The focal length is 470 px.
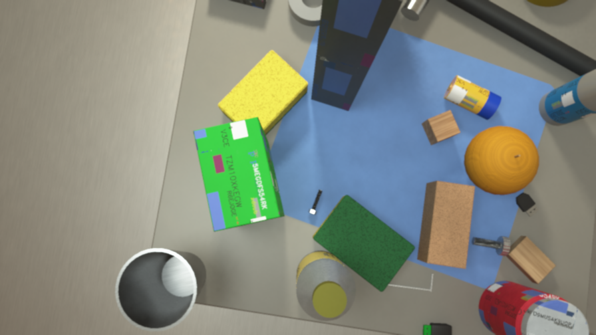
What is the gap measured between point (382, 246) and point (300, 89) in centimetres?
21.4

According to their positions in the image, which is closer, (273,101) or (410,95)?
(273,101)

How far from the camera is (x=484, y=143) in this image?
1.787ft

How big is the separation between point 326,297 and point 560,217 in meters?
0.364

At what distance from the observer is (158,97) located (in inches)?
50.43

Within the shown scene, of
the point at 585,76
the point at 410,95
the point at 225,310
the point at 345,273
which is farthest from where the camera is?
the point at 225,310

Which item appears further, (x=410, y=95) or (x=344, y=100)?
(x=410, y=95)

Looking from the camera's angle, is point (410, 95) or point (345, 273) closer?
point (345, 273)

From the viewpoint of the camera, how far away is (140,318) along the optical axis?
0.487 metres

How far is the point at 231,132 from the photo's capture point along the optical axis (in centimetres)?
44.6

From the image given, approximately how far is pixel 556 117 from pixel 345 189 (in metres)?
0.276

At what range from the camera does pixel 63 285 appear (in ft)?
4.039

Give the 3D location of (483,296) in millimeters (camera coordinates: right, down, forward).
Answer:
(227, 157, 576)

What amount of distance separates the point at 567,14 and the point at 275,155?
0.432m

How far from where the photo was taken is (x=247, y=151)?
0.444 metres

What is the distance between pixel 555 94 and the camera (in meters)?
0.575

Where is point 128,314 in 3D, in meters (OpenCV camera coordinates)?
(-0.172, 0.149, 0.477)

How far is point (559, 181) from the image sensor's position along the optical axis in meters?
0.604

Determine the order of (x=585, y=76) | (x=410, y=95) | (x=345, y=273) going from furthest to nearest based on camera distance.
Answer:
1. (x=410, y=95)
2. (x=585, y=76)
3. (x=345, y=273)

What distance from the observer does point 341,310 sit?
41.2 centimetres

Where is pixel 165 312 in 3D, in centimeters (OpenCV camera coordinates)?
(-14.7, 16.1, 52.5)

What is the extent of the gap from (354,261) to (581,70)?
37.7 cm

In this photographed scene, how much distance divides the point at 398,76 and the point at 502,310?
0.308 meters
